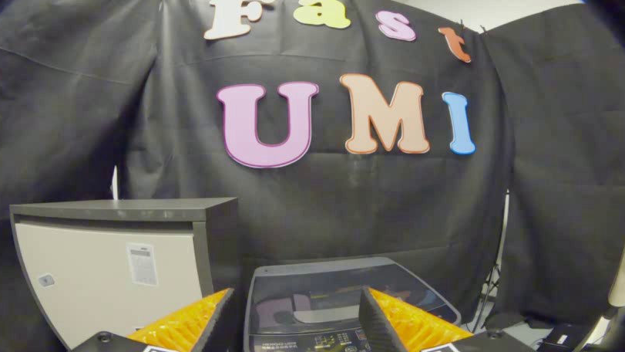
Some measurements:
Question: What's the distance to the grey top-loading washing machine at (314, 340) from the camera position? I need it in millimeters. No need to be exact. Leave out the unit.
Answer: 307

Question: What's the distance to point (371, 266) from the camera position? I need it in millimeters. No need to be exact. Leave out the unit.
Answer: 554

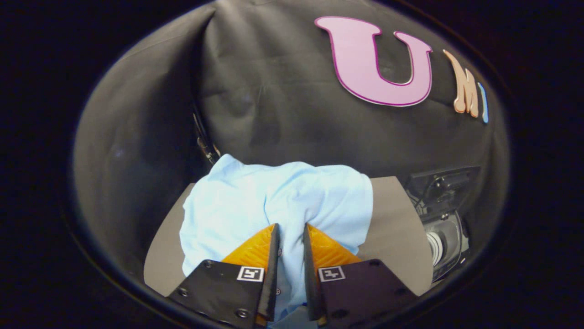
Question: What's the distance to the grey table at (394, 219) from the camera position? I need it in millimeters. No need to be exact. Leave out the unit.
Answer: 145

Question: What's the distance to point (420, 164) from the camera position? I need it in millimeters. No need to be exact. Leave out the unit.
Answer: 394

